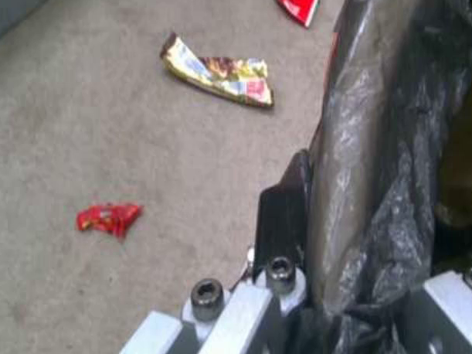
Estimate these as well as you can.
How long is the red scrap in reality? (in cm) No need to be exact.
about 7 cm
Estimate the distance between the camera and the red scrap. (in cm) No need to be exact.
about 47 cm
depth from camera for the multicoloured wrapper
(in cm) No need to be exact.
about 65 cm
